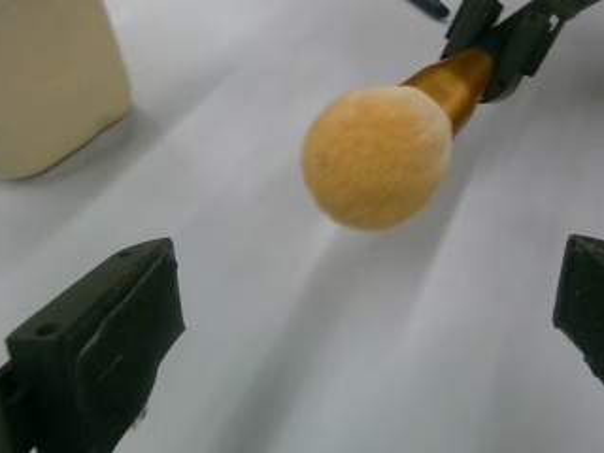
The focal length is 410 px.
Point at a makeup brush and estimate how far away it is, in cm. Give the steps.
Pixel: (378, 140)
Opposite edges: (387, 87), (428, 198)
Span in pixels = √((428 − 387)² + (198 − 87)²) = 118 px
True span ≈ 3.7 cm
Distance = focal length × true span ÷ span in pixels = 410 × 3.7 ÷ 118 = 12.9 cm
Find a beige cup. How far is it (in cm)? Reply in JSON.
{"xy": [27, 82], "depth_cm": 16.3}
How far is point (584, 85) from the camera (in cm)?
29.3
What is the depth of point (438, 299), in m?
0.19
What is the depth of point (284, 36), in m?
0.28
